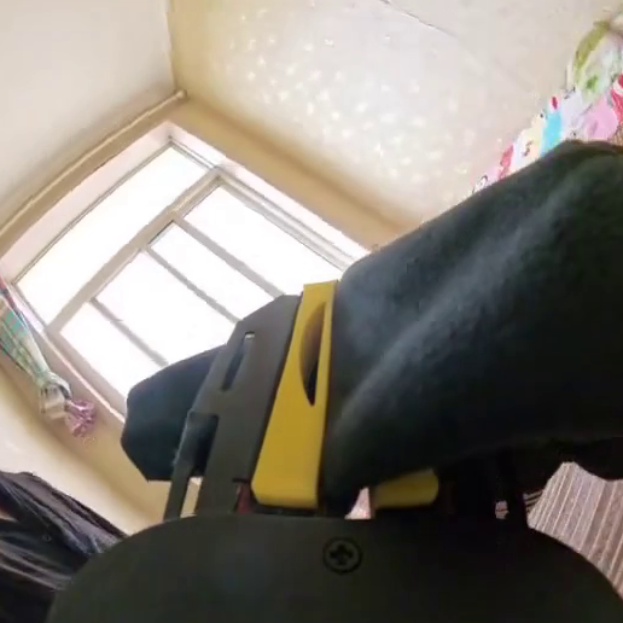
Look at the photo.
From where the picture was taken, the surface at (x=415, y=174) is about 2.26 m away.
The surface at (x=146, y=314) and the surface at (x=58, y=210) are 1.29 m apart.
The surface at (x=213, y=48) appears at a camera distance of 2.26 m.
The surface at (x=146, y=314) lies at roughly 2.59 m from the camera.
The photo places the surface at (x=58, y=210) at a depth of 2.47 m.
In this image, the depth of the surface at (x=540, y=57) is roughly 1.14 m.
